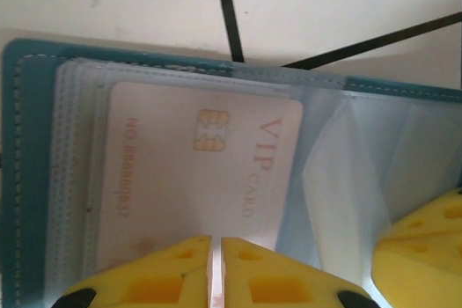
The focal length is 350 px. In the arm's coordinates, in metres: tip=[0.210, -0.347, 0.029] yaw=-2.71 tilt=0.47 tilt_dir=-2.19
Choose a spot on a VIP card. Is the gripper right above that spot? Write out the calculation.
VIP card: pixel (187, 168)
Spot straight below the gripper: (205, 237)
Error right in the picture ≈ -0.005 m
Error up in the picture ≈ 0.022 m
Picture right, in the arm's axes = (cos(yaw), sin(yaw)) = (cos(-2.71), sin(-2.71)) = (-0.908, -0.418)
Picture up, in the arm's axes = (-sin(yaw), cos(yaw)) = (0.418, -0.908)
Move = error right × picture right + error up × picture up = -0.005 × (-0.908, -0.418) + 0.022 × (0.418, -0.908) = (0.014, -0.018) m
Goal = tip + move = (0.210, -0.347) + (0.014, -0.018) = (0.224, -0.365) m
Length of the move = √(0.014² + (-0.018)²) = 0.023 m
Lined up (within 0.02 m)? 0.023 ≥ 0.02, so no
